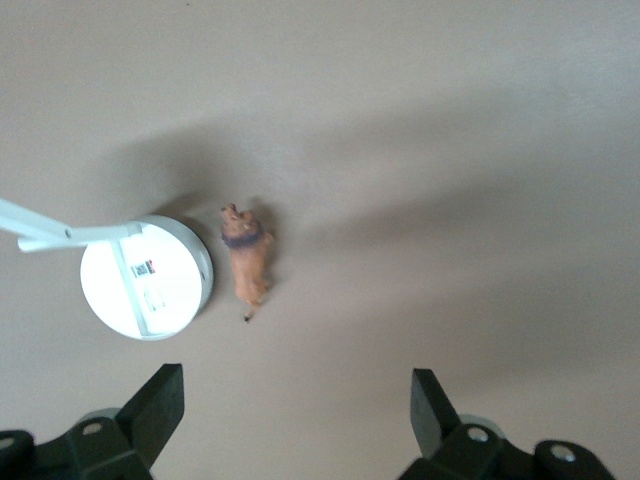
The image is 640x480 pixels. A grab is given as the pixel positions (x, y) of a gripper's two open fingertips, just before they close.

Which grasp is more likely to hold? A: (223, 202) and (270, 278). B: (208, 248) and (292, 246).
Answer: B

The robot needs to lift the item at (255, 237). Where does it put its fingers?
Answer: [[219, 255], [281, 251]]

